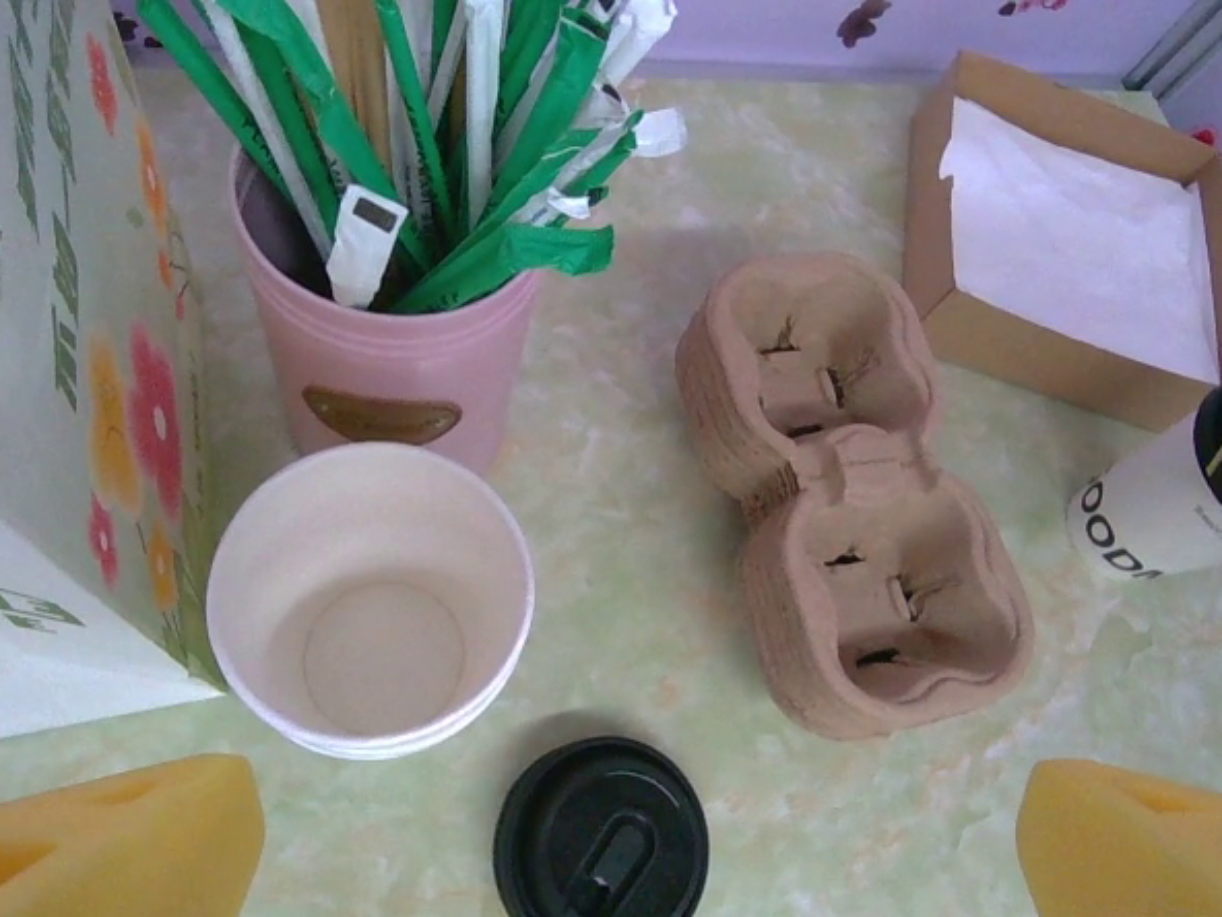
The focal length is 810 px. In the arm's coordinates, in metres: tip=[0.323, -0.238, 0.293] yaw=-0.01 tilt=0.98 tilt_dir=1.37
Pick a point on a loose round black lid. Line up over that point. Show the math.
Loose round black lid: at (599, 849)
Where the gripper would land: (463, 837)
Error right in the image: about 0.051 m
Error up in the image: about -0.004 m
Image right, in the arm's axes = (cos(yaw), sin(yaw)) = (cos(-0.01), sin(-0.01)) = (1.000, -0.010)
Image up, in the arm's axes = (-sin(yaw), cos(yaw)) = (0.010, 1.000)
Move = error right * image right + error up * image up = 0.051 * (1.000, -0.010) + (-0.004) * (0.010, 1.000) = (0.051, -0.005) m
Goal = tip + move = (0.323, -0.238) + (0.051, -0.005) = (0.374, -0.243) m
Length of the move = sqrt(0.051^2 + (-0.005)^2) = 0.051 m
Lined up before moving (within 0.02 m)? 0.051 >= 0.02, so no
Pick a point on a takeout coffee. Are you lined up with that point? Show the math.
Takeout coffee: at (1177, 496)
Where the gripper would land: (463, 837)
Error right in the image: about 0.325 m
Error up in the image: about 0.158 m
Image right, in the arm's axes = (cos(yaw), sin(yaw)) = (cos(-0.01), sin(-0.01)) = (1.000, -0.010)
Image up, in the arm's axes = (-sin(yaw), cos(yaw)) = (0.010, 1.000)
Move = error right * image right + error up * image up = 0.325 * (1.000, -0.010) + 0.158 * (0.010, 1.000) = (0.327, 0.155) m
Goal = tip + move = (0.323, -0.238) + (0.327, 0.155) = (0.650, -0.083) m
Length of the move = sqrt(0.327^2 + 0.155^2) = 0.362 m
Lined up (within 0.02 m)? 0.362 >= 0.02, so no
